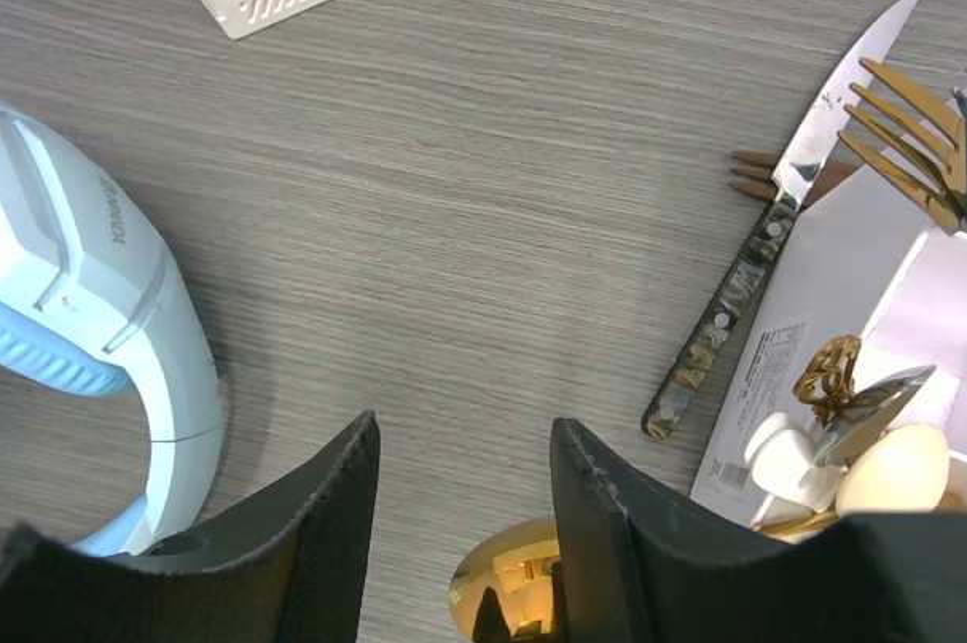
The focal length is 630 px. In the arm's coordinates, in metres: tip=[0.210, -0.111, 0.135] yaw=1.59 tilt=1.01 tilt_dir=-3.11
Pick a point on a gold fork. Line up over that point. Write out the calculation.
Gold fork: at (940, 194)
Where the gripper would land: (480, 436)
Offset right in the picture ≈ 0.112 m
Offset up in the picture ≈ 0.056 m
Picture right, in the arm's axes = (cos(yaw), sin(yaw)) = (cos(1.59), sin(1.59)) = (-0.019, 1.000)
Picture up, in the arm's axes = (-sin(yaw), cos(yaw)) = (-1.000, -0.019)
Move = offset right * picture right + offset up * picture up = 0.112 * (-0.019, 1.000) + 0.056 * (-1.000, -0.019) = (-0.058, 0.111) m
New position = tip + move = (0.210, -0.111) + (-0.058, 0.111) = (0.152, 0.000) m
Length of the move = sqrt((-0.058)^2 + 0.111^2) = 0.125 m
Lined up to begin with (within 0.02 m)? 0.125 >= 0.02, so no
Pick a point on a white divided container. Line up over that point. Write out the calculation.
White divided container: at (247, 2)
Where the gripper would land: (480, 436)
Offset right in the picture ≈ -0.101 m
Offset up in the picture ≈ 0.191 m
Picture right, in the arm's axes = (cos(yaw), sin(yaw)) = (cos(1.59), sin(1.59)) = (-0.019, 1.000)
Picture up, in the arm's axes = (-sin(yaw), cos(yaw)) = (-1.000, -0.019)
Move = offset right * picture right + offset up * picture up = -0.101 * (-0.019, 1.000) + 0.191 * (-1.000, -0.019) = (-0.189, -0.105) m
New position = tip + move = (0.210, -0.111) + (-0.189, -0.105) = (0.021, -0.216) m
Length of the move = sqrt((-0.189)^2 + (-0.105)^2) = 0.216 m
Lined up to begin with (within 0.02 m)? 0.216 >= 0.02, so no
